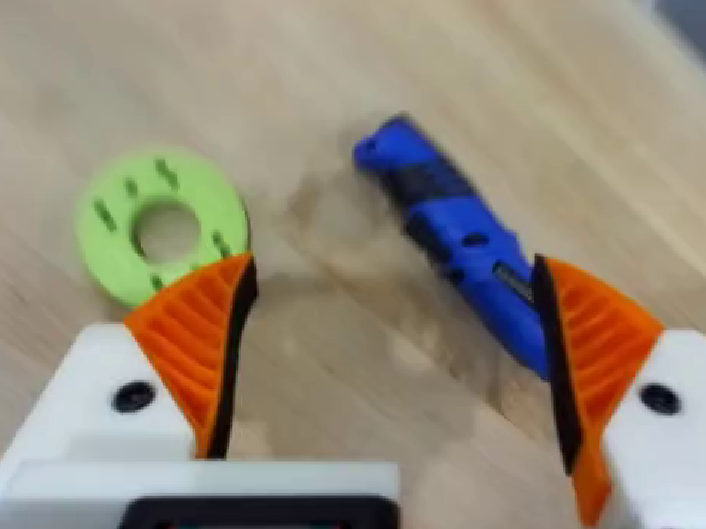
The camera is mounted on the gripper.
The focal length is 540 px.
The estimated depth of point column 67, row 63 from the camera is 13 inches.
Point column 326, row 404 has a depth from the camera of 14 inches.
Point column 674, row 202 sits 16 inches from the camera.
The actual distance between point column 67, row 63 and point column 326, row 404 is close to 10 inches.
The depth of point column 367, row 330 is 14 inches.
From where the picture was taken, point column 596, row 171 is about 16 inches away.
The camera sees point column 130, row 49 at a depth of 13 inches.
